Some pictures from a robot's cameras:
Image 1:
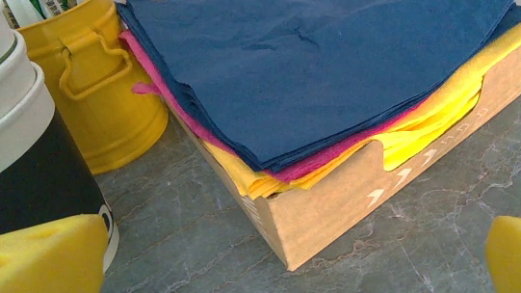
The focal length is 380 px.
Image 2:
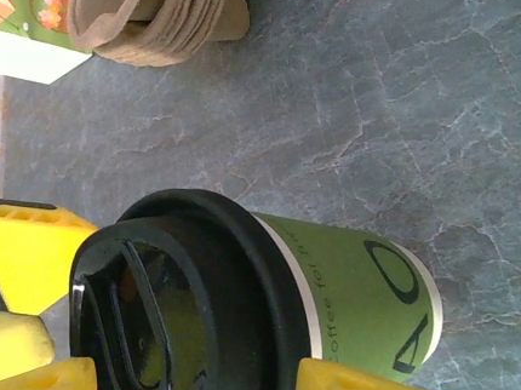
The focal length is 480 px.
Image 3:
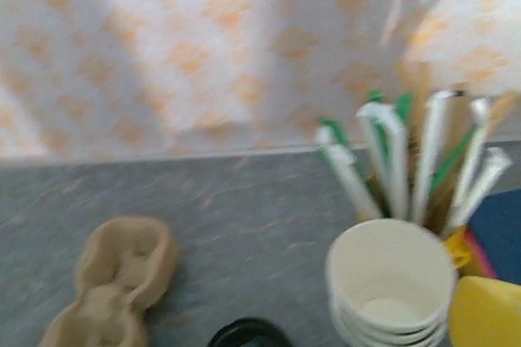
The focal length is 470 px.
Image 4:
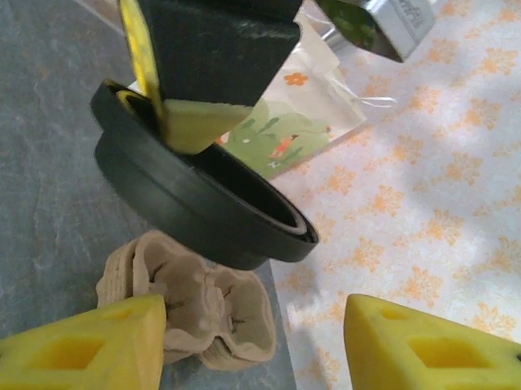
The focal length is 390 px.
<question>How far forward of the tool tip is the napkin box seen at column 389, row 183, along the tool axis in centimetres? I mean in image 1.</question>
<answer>9.3</answer>
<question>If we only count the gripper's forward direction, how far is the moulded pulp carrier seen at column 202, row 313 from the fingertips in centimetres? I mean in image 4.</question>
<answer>20.5</answer>
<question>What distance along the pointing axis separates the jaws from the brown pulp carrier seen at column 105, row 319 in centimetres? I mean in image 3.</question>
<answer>27.8</answer>
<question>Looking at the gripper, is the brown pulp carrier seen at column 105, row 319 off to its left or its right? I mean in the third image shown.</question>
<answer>left</answer>
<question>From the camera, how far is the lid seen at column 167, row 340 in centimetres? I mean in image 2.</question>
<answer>12.3</answer>
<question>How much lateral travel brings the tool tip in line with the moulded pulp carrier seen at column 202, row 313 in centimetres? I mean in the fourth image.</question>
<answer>left: 5.2</answer>
